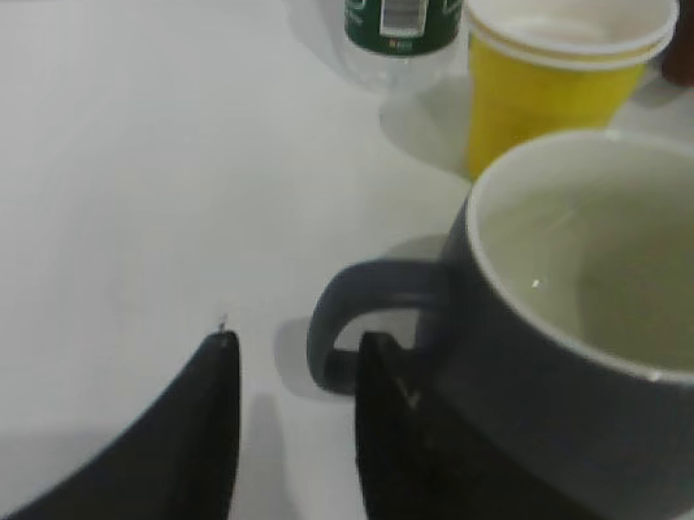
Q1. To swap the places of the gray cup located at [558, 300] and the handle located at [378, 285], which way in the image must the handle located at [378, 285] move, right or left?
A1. Right

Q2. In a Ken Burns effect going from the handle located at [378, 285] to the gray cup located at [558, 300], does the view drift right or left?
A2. Right

